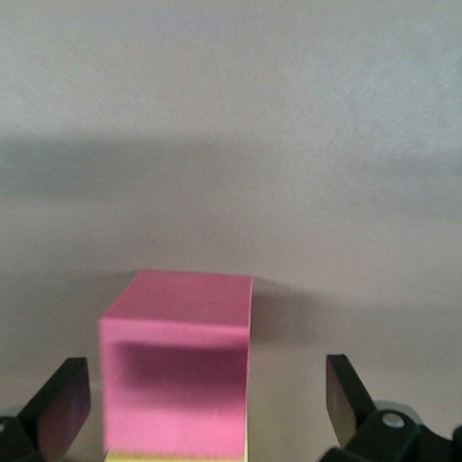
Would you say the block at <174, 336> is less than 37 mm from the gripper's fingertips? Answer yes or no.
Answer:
Yes.
